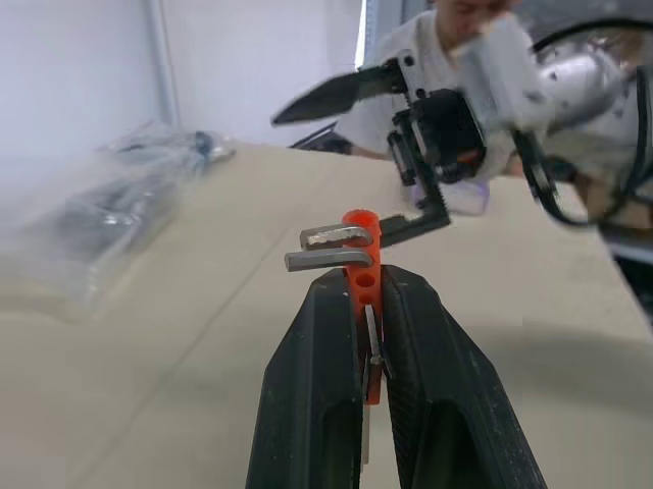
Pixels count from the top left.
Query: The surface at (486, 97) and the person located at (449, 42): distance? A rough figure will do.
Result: approx 77 centimetres
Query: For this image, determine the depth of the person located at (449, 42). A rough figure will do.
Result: Its depth is about 85 centimetres.
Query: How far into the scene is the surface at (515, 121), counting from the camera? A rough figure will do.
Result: Approximately 19 centimetres.
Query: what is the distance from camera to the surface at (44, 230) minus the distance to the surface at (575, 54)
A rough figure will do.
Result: by 20 centimetres
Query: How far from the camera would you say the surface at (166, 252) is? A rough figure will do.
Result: Close to 45 centimetres.
